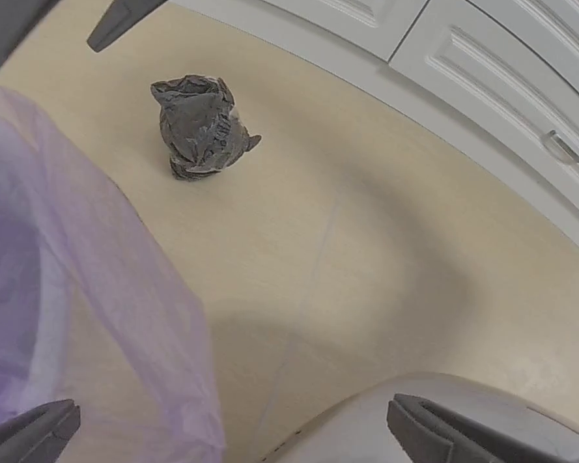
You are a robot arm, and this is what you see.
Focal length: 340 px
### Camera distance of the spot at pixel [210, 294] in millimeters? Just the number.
365

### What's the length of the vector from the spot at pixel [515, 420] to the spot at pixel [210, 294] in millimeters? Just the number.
302

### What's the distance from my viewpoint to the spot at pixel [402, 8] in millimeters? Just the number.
516

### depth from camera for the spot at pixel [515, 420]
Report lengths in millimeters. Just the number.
158

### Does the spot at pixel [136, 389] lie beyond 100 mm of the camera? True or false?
true

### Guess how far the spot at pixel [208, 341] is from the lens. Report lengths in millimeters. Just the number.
340

